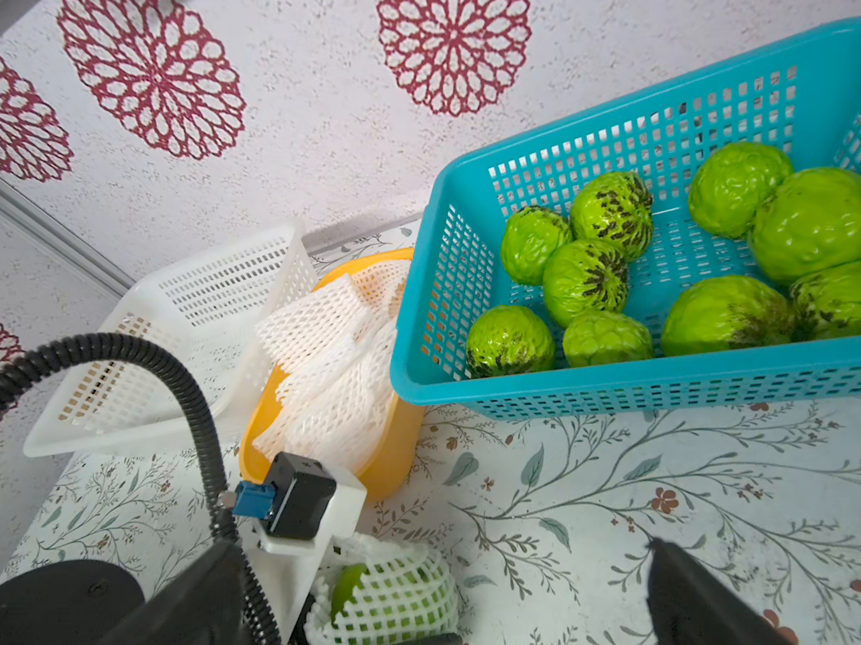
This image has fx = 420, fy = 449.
[request] How far is the teal basket located at column 631, row 383 displaced sideways from the gripper fingers in millimetres?
[reply] right by 96 millimeters
[request] What's the z-distance of the sleeved custard apple located at column 391, row 596 from the camera in millimetres?
[reply] 226 millimeters
[request] If I want the jaws centered on the sleeved custard apple located at column 391, row 596 vertically in the wrist view, how far up or down do I go in millimetres?
[reply] down by 132 millimeters
[request] fingertips to the yellow bowl located at column 396, row 444, forward component along the approach axis only in millimetres?
[reply] 203 millimeters
[request] How far does the yellow bowl located at column 396, row 444 sit to either side of the jaws in millimetres?
[reply] left by 43 millimeters
[request] Does reaching the sleeved custard apple located at column 391, row 596 mean moving the hand left or right?
[reply] left
[request] How much more must the gripper move forward for its fingers to be level with the teal basket located at column 631, row 383 in millimetres?
[reply] 127 millimeters
